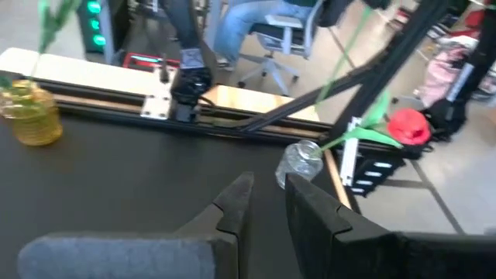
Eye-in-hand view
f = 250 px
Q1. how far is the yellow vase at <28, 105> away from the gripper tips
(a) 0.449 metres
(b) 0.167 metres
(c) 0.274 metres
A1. a

